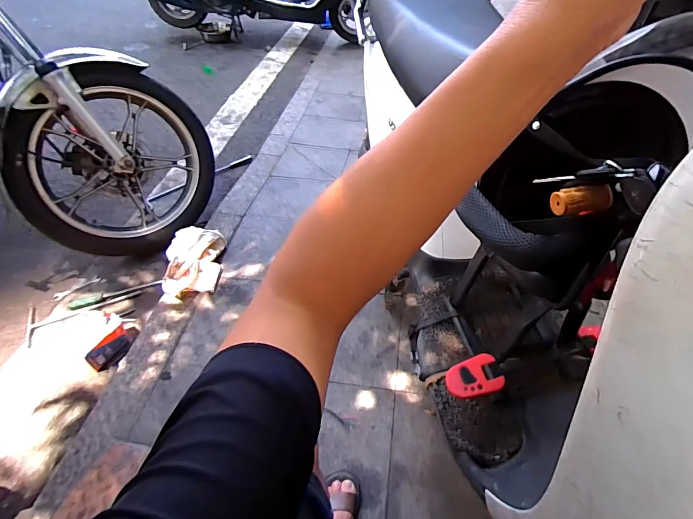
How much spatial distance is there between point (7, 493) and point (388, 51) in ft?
4.013

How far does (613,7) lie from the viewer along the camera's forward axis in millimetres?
173

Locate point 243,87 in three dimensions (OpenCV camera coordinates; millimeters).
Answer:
(-561, -952, 2213)

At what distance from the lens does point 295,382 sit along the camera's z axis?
0.249 m

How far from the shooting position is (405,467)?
0.927 m

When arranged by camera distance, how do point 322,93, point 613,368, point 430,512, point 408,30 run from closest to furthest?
point 613,368 → point 408,30 → point 430,512 → point 322,93

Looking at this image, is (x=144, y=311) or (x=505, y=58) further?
(x=144, y=311)

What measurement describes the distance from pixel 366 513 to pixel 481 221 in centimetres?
68.7

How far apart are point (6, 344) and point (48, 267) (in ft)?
0.970

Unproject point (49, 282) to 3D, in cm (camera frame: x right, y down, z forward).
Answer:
(-90.4, 6.2, 130.9)

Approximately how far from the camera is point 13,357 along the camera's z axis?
1091mm

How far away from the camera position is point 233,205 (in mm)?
1513

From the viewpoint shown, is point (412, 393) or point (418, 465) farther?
point (412, 393)

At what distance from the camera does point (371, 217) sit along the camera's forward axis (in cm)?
26.2

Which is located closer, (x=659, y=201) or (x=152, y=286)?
(x=659, y=201)

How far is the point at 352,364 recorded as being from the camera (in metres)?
1.091

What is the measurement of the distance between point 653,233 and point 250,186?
1.501 metres

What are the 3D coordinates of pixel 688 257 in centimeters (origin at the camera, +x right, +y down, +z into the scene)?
(20.9, -0.2, 24.2)

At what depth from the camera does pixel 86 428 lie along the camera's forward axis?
1.015 m

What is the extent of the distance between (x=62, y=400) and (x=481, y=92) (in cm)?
123.1

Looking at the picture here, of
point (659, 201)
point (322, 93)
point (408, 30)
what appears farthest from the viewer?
point (322, 93)

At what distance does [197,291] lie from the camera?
124.3 centimetres

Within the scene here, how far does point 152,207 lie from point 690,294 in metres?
1.594
